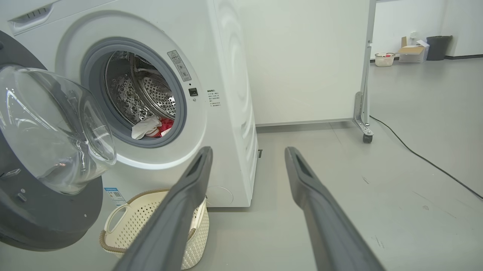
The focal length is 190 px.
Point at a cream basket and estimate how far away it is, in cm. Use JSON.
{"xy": [116, 238], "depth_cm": 50.8}
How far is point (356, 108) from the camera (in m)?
0.995
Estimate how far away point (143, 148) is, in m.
0.591
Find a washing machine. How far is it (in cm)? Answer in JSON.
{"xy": [151, 53], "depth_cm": 43.1}
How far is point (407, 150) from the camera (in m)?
0.836
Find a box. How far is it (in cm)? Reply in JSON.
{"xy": [413, 53], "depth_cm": 217.4}
